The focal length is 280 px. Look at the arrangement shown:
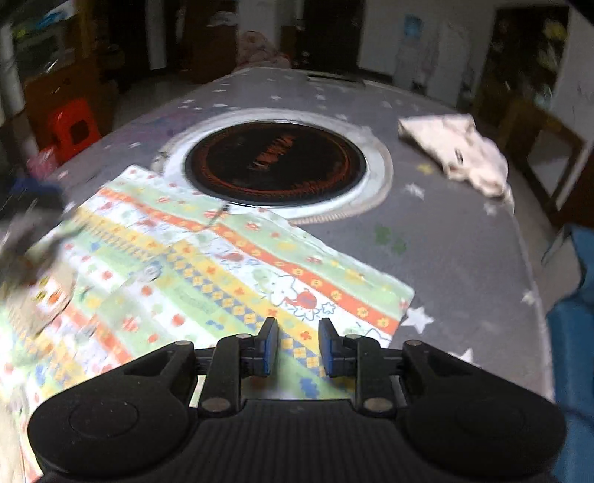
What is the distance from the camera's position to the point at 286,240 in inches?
8.62

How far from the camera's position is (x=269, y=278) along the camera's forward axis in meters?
0.19

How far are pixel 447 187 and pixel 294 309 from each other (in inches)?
10.70

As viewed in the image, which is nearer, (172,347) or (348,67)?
(172,347)

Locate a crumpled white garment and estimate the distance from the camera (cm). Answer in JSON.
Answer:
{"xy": [457, 152], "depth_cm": 33.3}

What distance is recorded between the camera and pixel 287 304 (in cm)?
18.3

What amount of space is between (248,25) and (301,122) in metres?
3.83

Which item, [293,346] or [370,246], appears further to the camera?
[370,246]

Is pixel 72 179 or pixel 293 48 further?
pixel 293 48

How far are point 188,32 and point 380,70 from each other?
114.95 inches

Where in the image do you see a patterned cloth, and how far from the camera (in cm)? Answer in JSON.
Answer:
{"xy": [208, 268], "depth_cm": 19.6}

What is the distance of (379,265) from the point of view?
21.8 centimetres

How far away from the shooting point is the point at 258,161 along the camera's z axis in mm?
322

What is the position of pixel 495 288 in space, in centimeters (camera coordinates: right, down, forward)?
(18.6, 2.9, 20.9)

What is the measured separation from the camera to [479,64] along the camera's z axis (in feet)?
8.63

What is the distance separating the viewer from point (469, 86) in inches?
113.23

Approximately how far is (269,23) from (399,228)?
4.00 metres

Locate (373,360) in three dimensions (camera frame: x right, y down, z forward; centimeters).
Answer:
(2.4, 3.2, 7.9)

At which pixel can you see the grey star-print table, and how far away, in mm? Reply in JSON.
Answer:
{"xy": [457, 238], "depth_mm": 249}

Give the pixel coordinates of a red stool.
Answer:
[72,128]

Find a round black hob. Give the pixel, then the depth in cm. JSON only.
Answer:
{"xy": [277, 160], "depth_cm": 32.7}

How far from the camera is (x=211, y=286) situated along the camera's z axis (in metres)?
0.19
